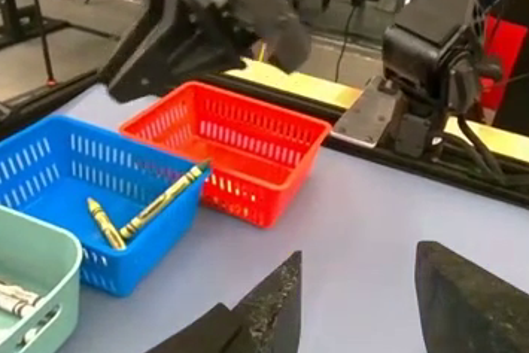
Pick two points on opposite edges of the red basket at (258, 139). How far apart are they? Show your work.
Physical size ≈ 15.3 cm
Edge pixels: (148, 109), (302, 179)
Size in pixels = √((302 − 148)² + (179 − 109)²) = 169 px
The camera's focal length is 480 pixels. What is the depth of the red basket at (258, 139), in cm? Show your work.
Distance = focal length × physical size / size in pixels = 480 × 15.3 / 169 = 43.5 cm
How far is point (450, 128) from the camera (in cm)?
56.6
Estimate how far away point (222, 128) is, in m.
0.486
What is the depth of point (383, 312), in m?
0.346
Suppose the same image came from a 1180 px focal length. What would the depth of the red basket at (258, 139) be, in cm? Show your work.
Distance = focal length × physical size / size in pixels = 1180 × 15.3 / 169 = 106.8 cm
